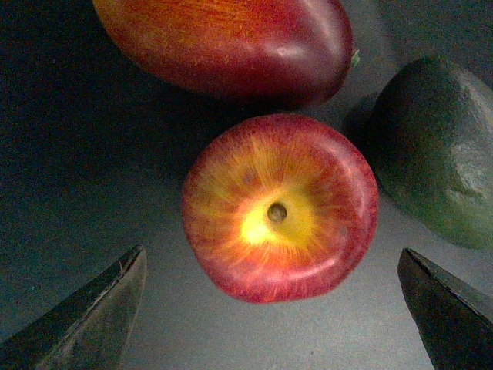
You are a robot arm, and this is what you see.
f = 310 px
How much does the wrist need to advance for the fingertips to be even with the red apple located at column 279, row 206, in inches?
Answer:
Approx. 0.3 inches
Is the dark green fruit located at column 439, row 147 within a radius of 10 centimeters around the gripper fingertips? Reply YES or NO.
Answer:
YES
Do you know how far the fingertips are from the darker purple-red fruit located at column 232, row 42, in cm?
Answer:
Approx. 7.1 centimeters
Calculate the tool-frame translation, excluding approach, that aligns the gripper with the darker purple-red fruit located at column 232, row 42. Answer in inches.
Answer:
Left by 0.5 inches, up by 2.4 inches
